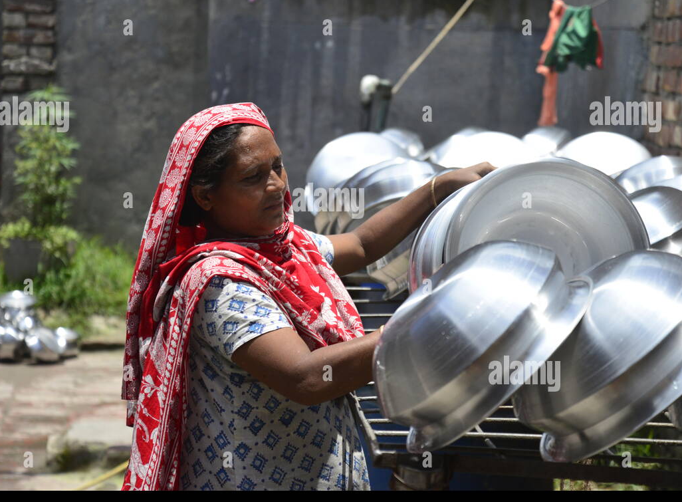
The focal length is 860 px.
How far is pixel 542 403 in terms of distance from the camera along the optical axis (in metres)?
1.33

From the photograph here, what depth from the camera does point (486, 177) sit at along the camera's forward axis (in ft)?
5.58

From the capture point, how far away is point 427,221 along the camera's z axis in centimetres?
186

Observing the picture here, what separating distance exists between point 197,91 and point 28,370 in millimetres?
2283

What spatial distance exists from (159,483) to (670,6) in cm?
302

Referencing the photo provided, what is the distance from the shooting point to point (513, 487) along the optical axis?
7.70 ft

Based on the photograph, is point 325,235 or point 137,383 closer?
point 137,383

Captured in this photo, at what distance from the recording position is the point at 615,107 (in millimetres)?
4193

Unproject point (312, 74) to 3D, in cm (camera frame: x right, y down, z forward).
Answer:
(-18, -108, 524)

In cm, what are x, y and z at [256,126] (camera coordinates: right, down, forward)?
(-16, -23, 162)

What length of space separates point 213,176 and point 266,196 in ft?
0.35

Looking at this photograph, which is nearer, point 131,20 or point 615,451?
point 615,451

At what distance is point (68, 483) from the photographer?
383 cm

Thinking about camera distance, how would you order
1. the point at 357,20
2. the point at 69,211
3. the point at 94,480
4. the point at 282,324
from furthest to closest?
the point at 69,211
the point at 357,20
the point at 94,480
the point at 282,324

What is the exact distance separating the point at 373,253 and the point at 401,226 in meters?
0.10

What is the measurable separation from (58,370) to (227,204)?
13.0 ft

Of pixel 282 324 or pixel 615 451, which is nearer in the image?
pixel 282 324

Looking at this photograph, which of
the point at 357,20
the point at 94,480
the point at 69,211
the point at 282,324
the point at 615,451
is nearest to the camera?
the point at 282,324

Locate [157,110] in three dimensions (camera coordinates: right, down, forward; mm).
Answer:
(-1324, -1011, 6159)

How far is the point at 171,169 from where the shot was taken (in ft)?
5.23

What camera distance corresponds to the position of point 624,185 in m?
2.30

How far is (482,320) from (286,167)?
412 centimetres

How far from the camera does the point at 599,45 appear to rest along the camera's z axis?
13.1ft
